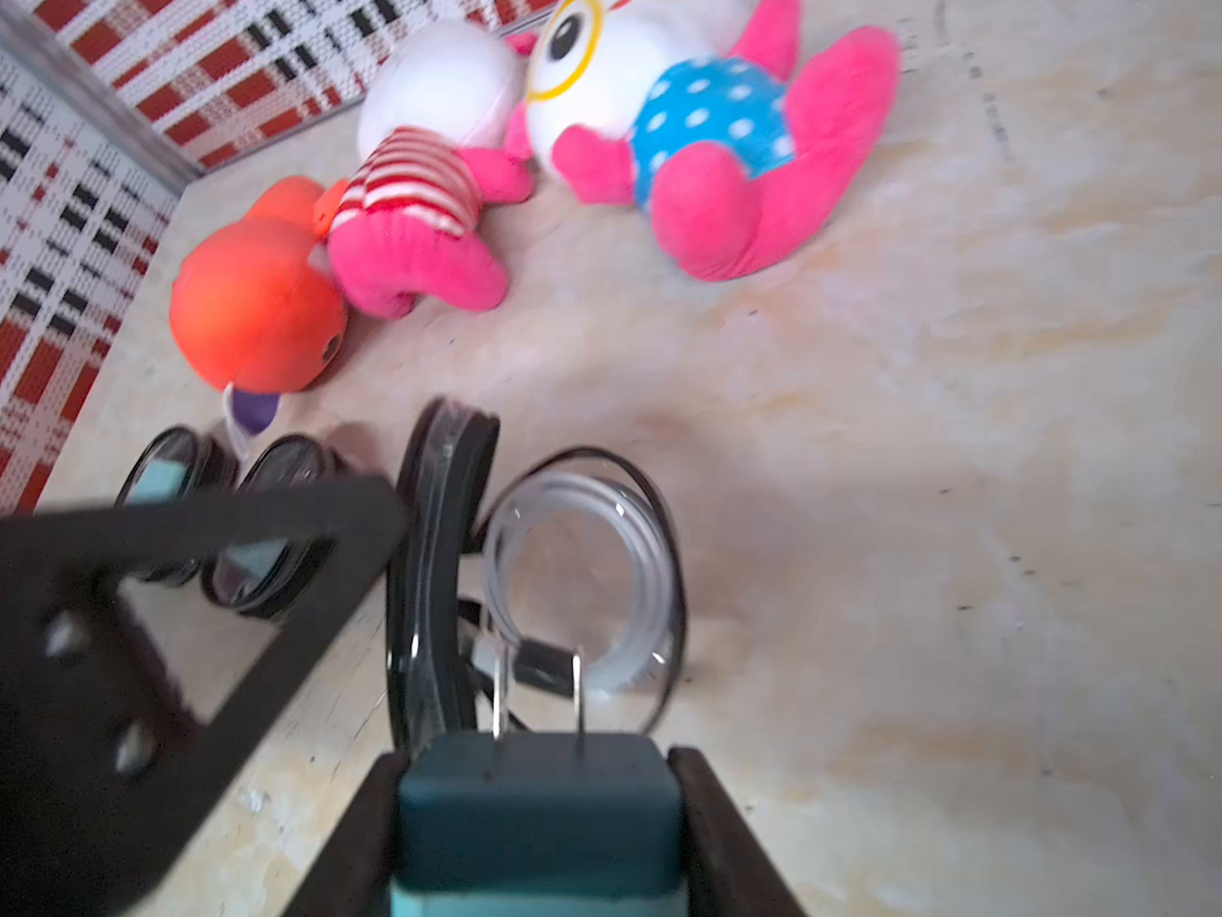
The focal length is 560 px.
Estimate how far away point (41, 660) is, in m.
0.091
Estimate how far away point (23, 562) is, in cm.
9.4
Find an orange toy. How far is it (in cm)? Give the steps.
Pixel: (258, 309)
Endpoints: (170, 307), (330, 276)
Size in pixels = √((330 − 170)² + (307 − 276)²) = 163 px
Actual size ≈ 9.7 cm
Distance = focal length × actual size ÷ size in pixels = 560 × 9.7 ÷ 163 = 33.3 cm
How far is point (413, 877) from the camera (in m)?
0.076
